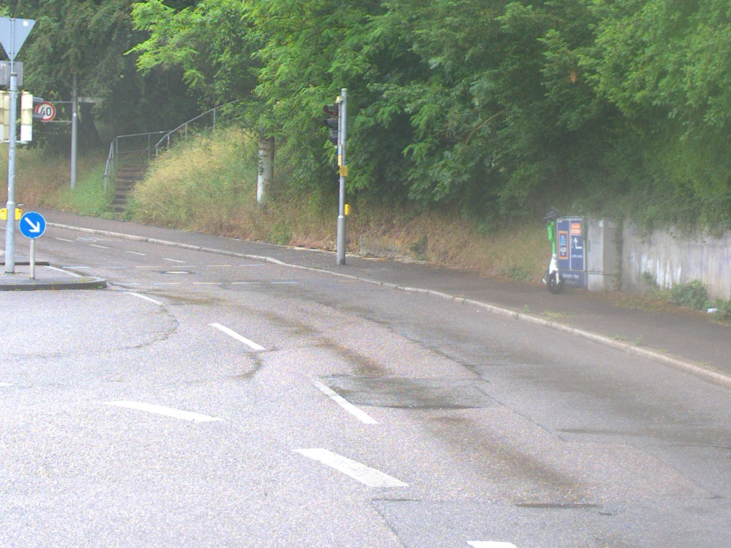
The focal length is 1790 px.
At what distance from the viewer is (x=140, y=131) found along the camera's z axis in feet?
185

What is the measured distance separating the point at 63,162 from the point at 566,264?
27983 mm

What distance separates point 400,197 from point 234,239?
5.12 metres

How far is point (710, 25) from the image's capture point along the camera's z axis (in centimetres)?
2047

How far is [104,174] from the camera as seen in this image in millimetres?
50672

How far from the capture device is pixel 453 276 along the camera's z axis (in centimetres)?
3059

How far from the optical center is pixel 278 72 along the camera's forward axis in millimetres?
36858

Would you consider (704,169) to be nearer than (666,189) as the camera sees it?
Yes

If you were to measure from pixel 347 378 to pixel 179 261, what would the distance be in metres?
19.0

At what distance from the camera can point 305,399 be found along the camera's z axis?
14452 mm

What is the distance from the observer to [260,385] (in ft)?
50.5

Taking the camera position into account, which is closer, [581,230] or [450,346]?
[450,346]

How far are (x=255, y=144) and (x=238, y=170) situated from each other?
78 cm

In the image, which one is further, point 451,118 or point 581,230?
point 451,118

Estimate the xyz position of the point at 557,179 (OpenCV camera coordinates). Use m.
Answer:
(3.28, -1.61, 30.63)

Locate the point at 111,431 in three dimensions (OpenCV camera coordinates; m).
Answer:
(-1.76, 1.09, 12.33)

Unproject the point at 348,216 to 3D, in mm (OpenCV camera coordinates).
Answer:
(-370, -1228, 38508)

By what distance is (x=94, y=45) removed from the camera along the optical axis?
168ft

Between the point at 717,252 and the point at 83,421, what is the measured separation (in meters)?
12.9

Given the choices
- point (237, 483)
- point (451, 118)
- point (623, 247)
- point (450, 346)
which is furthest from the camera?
point (451, 118)

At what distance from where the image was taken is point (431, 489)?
10101 mm

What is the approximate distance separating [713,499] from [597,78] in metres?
15.2

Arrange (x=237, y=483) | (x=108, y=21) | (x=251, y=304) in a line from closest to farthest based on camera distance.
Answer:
1. (x=237, y=483)
2. (x=251, y=304)
3. (x=108, y=21)
